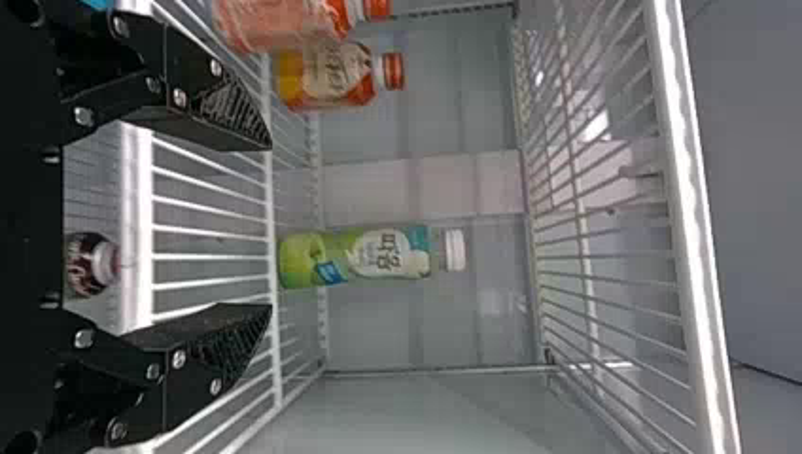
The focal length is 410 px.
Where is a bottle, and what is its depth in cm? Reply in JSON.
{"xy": [330, 74], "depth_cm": 40.6}
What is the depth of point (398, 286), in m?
0.558
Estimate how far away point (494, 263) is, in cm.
54.7
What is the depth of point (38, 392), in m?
0.080
